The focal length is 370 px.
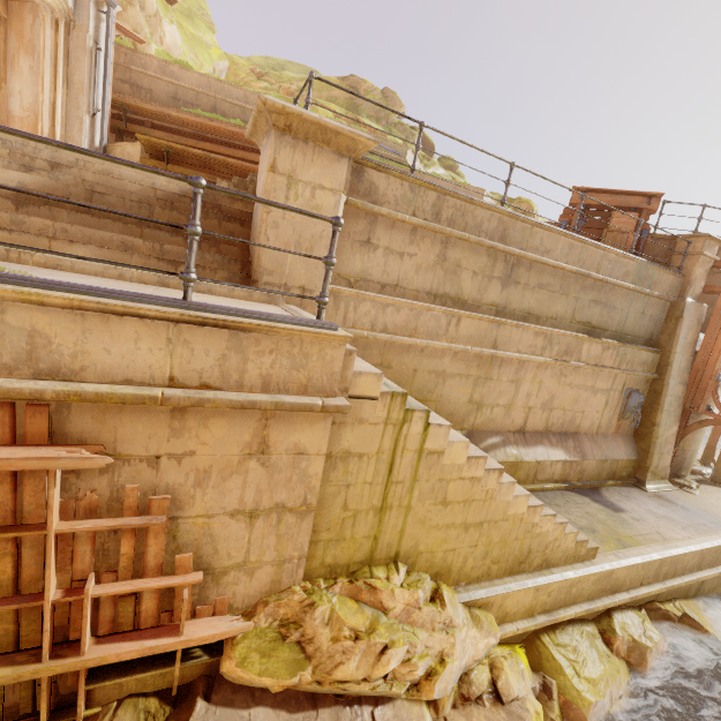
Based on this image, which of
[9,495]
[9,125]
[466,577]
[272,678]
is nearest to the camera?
[9,495]

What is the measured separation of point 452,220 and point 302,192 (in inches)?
122

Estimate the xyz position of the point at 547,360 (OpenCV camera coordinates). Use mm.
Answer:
(4261, -2, 8371)

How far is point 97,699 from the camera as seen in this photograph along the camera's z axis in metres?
3.39

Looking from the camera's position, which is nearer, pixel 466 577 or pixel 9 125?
pixel 466 577

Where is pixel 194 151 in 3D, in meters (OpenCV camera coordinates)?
(-4.18, -5.27, 9.36)

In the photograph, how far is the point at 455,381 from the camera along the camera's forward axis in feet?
25.2

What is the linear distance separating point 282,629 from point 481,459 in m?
3.00

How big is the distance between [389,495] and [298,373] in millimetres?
1937

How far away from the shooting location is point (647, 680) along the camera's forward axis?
20.5 feet

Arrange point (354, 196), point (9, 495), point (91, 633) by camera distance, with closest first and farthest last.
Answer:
point (9, 495)
point (91, 633)
point (354, 196)

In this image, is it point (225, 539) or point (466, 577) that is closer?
point (225, 539)

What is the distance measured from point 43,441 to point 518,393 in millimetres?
8285

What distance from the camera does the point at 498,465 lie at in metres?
5.02

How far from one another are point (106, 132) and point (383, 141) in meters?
9.65

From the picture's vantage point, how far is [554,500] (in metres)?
8.50

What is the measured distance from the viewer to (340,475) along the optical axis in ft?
13.2

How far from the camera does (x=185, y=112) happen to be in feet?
40.2

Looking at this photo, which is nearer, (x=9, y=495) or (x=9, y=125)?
(x=9, y=495)

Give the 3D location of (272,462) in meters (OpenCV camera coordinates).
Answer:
(-0.85, 0.99, 3.60)

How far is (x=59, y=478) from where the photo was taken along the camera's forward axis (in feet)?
9.43

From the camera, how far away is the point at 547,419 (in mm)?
9072

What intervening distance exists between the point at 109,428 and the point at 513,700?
5989 mm
